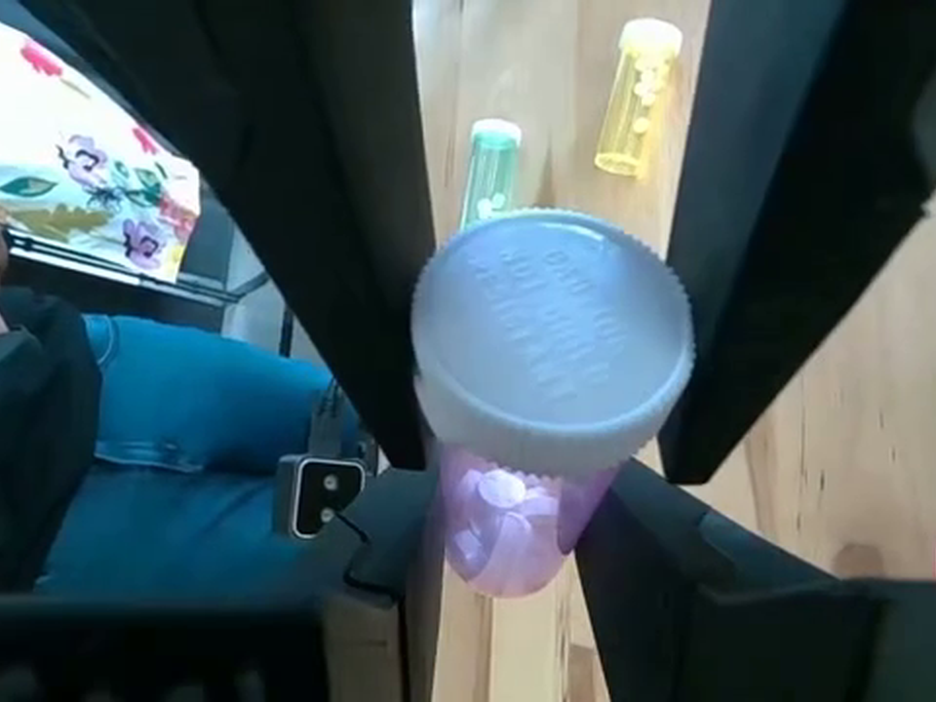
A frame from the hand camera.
Pulled directly away from the camera, would the pink bottle at (550, 320) lead the way ahead of the yellowish bottle at (652, 39)?
No.
If a loop walks image rows from top to bottom, which of the yellowish bottle at (652, 39) or the pink bottle at (550, 320) does it hit first?
The yellowish bottle.
Suppose a radar at the camera lens pinged once. Would the echo off the yellowish bottle at (652, 39) arrive before the echo off the pink bottle at (550, 320)?
No.
